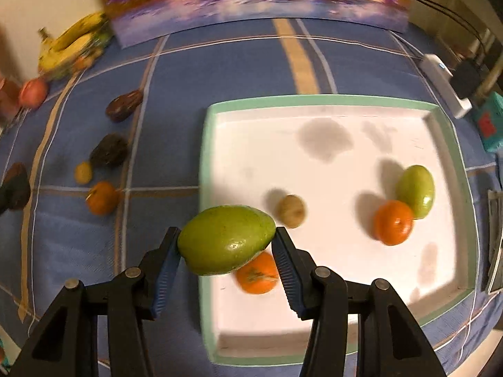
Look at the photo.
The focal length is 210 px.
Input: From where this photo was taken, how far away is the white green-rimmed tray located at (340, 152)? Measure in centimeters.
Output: 19 cm
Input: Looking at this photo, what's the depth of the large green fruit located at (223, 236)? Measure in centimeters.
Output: 10 cm
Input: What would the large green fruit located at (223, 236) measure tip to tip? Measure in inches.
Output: 2 in
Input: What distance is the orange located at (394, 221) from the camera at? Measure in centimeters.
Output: 13 cm
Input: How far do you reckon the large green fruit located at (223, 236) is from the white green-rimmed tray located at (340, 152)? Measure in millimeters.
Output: 157 mm
